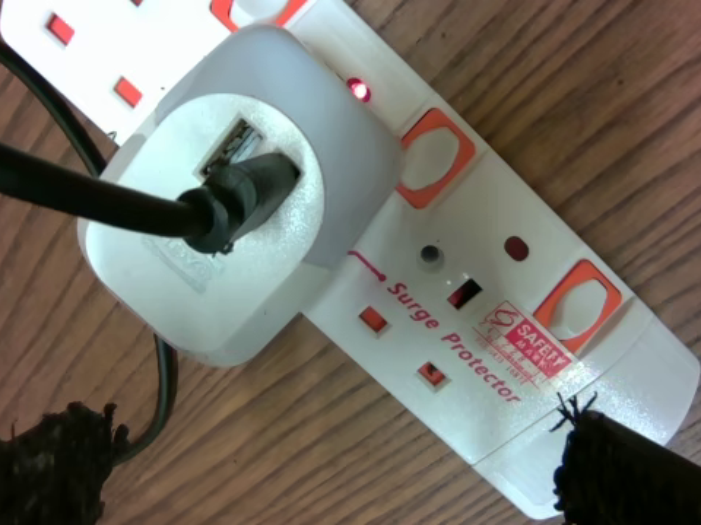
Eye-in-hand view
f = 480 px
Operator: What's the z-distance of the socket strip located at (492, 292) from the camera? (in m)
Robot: The socket strip located at (492, 292) sits about 0.120 m away.
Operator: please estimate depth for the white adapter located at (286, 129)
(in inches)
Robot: I'd say 3.2 in.
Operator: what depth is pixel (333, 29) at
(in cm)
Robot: About 11.1 cm.
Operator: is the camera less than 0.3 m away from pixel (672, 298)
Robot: yes
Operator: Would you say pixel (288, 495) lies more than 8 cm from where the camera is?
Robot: yes
